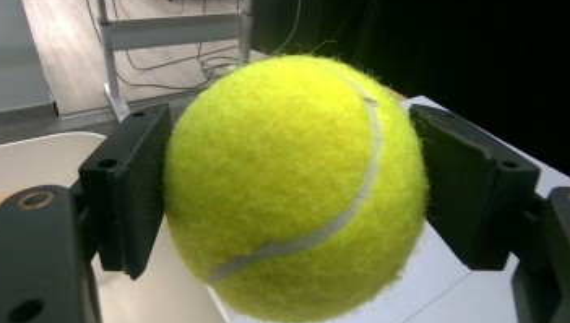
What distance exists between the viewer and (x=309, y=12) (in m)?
1.900

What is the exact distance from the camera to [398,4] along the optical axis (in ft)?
5.038

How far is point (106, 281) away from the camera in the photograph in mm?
305

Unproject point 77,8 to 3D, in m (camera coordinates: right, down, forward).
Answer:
(-1.766, -1.297, 2.871)

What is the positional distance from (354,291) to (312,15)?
200.3 centimetres

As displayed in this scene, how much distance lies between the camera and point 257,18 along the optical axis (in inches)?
87.87

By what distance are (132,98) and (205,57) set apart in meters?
0.741

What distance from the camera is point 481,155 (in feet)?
0.258

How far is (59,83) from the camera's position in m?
1.862

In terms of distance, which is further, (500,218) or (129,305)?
(129,305)

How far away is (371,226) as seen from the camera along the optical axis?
6.1cm

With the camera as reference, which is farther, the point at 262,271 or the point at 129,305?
the point at 129,305

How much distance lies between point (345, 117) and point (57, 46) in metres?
2.773

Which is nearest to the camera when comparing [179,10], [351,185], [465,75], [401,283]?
[351,185]

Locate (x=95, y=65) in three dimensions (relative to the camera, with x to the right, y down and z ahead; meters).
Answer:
(-1.168, -0.589, 2.091)

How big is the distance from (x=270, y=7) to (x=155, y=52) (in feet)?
2.866

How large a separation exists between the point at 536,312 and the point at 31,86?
1911mm

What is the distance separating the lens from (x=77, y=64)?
2081mm

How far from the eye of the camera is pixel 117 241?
0.243 ft

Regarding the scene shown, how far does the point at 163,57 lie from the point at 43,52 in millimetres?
735

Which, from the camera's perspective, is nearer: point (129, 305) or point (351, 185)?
point (351, 185)

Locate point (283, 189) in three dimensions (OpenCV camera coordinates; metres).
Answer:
(0.000, 0.005, 0.058)

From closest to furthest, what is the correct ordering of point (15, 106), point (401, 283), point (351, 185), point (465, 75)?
1. point (351, 185)
2. point (401, 283)
3. point (465, 75)
4. point (15, 106)
